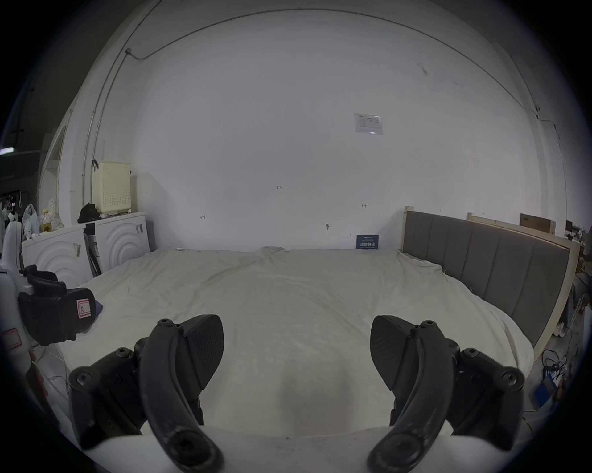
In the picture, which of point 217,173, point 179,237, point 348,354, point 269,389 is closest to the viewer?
point 269,389

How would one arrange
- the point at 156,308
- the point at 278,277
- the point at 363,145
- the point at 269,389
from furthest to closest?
the point at 363,145 → the point at 278,277 → the point at 156,308 → the point at 269,389

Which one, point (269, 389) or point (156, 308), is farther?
point (156, 308)

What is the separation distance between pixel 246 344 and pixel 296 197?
3.301ft

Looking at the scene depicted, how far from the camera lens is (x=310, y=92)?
104.0cm

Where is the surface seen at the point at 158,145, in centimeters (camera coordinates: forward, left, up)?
(117.2, 130.3, 86.0)

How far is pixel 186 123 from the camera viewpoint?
1123 mm

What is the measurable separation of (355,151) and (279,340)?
123.5 cm

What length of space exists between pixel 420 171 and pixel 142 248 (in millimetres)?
2423

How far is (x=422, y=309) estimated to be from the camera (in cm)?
46.4

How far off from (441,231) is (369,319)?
63.0cm

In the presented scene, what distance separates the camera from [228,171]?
1.203 m

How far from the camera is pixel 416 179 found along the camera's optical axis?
1.128m

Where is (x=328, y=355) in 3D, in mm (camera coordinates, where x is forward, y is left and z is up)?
(364, -80, -293)

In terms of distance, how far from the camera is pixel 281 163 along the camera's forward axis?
46.27 inches

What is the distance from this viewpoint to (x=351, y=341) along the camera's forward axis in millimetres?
402

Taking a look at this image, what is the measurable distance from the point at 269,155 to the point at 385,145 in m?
0.877

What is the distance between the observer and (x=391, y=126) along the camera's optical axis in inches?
41.59

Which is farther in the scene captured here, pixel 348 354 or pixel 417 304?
pixel 417 304

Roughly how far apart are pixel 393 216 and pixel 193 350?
140.4 cm

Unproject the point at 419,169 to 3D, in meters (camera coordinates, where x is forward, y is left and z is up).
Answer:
(1.108, -0.986, 0.539)

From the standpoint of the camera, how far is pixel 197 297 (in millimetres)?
580
